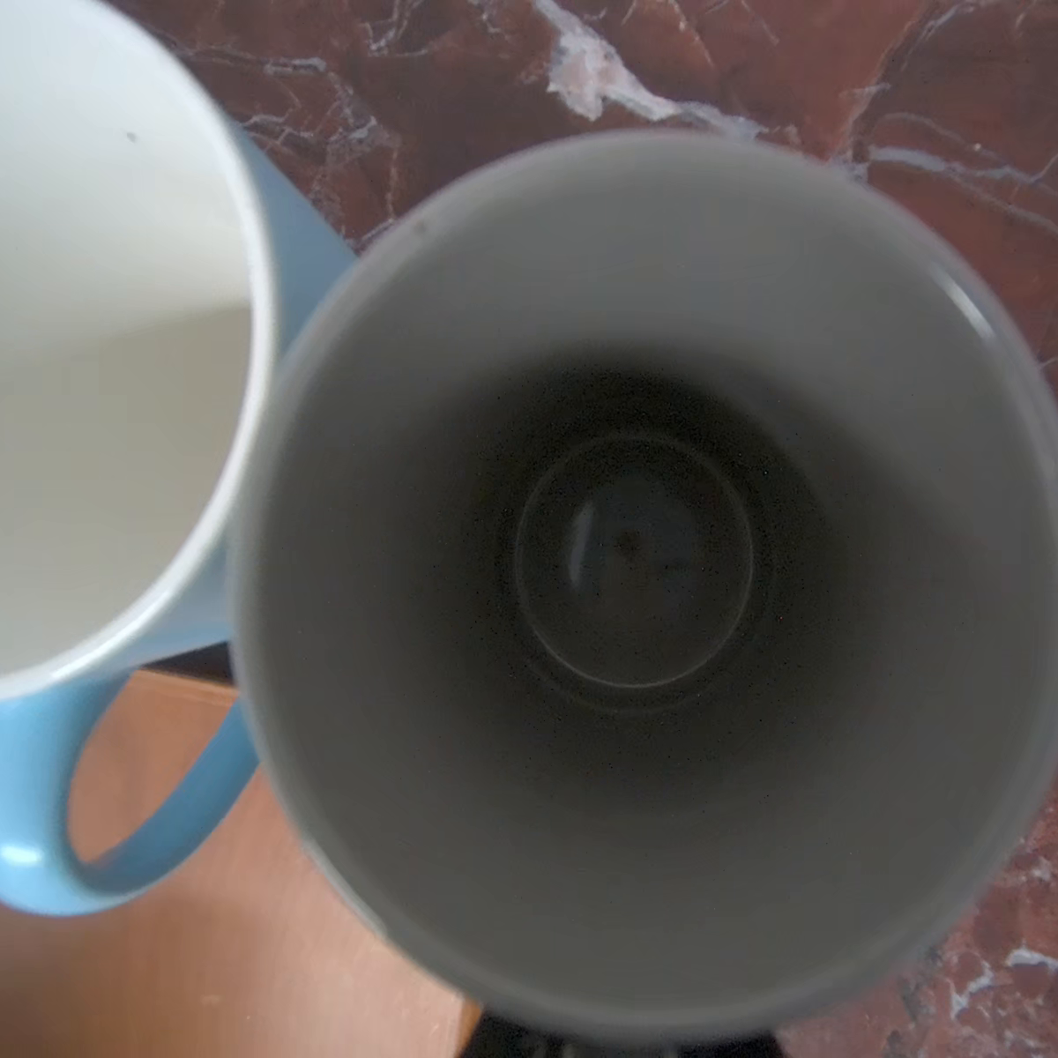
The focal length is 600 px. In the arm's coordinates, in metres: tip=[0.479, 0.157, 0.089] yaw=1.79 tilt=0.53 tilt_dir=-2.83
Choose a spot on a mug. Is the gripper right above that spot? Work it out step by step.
Mug: at (62, 266)
Spot straight below the gripper: (621, 742)
Offset right in the image ≈ -0.092 m
Offset up in the image ≈ 0.094 m
Image right, in the arm's axes = (cos(yaw), sin(yaw)) = (cos(1.79), sin(1.79)) = (-0.217, 0.976)
Image up, in the arm's axes = (-sin(yaw), cos(yaw)) = (-0.976, -0.217)
Move = offset right × image right + offset up × image up = -0.092 × (-0.217, 0.976) + 0.094 × (-0.976, -0.217) = (-0.072, -0.110) m
Target = tip + move = (0.479, 0.157) + (-0.072, -0.110) = (0.407, 0.047) m
Length of the move = √((-0.072)² + (-0.110)²) = 0.131 m
Lined up (within 0.02 m)? 0.131 ≥ 0.02, so no
